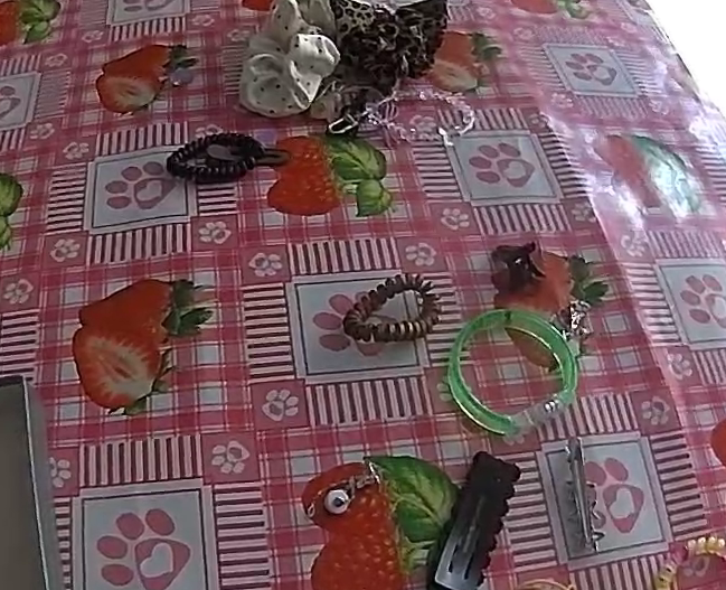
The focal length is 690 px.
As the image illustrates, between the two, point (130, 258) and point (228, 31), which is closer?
point (130, 258)

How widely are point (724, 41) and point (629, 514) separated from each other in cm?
189.8

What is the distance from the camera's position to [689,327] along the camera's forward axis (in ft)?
1.429

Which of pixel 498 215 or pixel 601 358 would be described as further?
pixel 498 215

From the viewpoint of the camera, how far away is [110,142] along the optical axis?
1.562 feet

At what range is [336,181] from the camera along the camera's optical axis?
470 millimetres

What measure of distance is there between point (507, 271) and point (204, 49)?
308 millimetres

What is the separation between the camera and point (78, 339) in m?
0.385

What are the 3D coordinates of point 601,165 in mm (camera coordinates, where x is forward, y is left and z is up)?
(510, -185, 104)

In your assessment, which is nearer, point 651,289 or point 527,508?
point 527,508

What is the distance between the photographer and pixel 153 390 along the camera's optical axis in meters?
0.371

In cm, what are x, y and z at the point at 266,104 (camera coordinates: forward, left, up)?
(49.1, 6.7, 14.1)

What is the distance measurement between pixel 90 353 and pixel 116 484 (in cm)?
8.4

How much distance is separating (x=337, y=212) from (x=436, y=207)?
6.8 centimetres

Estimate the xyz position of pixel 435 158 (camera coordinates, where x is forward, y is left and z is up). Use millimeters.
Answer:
(493, -53, 99)

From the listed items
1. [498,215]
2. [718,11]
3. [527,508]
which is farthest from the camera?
[718,11]

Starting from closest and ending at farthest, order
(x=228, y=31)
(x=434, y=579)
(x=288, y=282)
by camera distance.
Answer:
(x=434, y=579) < (x=288, y=282) < (x=228, y=31)

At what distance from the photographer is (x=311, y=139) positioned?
491 millimetres

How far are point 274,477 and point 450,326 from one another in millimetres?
141

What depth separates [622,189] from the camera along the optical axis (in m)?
0.499

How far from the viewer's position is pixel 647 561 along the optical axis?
34.5cm

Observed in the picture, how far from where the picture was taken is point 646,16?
65.4cm

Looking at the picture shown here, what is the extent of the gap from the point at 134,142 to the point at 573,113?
34.5cm
